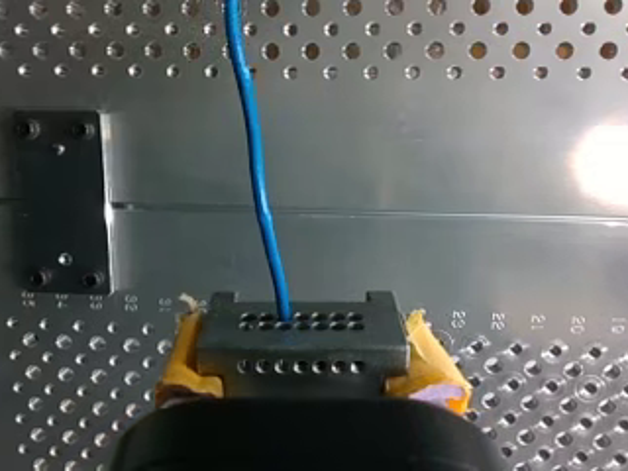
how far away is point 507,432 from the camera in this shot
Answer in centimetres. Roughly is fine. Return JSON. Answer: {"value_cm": 32}
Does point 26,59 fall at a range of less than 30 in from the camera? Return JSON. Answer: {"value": true}
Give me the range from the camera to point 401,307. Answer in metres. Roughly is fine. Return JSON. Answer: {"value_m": 0.32}
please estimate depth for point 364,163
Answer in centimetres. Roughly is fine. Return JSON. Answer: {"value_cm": 30}
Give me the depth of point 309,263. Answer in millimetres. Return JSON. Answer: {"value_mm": 316}
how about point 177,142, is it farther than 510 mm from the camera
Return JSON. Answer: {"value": false}
